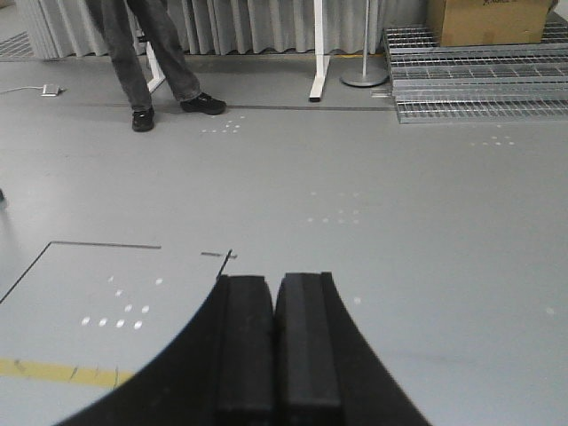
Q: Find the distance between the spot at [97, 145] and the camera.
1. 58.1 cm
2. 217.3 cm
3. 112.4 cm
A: 2.
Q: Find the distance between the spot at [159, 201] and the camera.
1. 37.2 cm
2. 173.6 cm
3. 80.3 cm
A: 2.
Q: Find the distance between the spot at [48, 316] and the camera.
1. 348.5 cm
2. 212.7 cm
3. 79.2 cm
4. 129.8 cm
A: 4.
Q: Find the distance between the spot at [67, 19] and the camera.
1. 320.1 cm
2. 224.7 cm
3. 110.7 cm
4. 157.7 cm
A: 1.
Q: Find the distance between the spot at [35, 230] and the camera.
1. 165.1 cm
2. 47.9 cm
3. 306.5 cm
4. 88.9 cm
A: 1.
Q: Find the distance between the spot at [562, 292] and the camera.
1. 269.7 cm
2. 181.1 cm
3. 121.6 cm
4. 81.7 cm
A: 3.
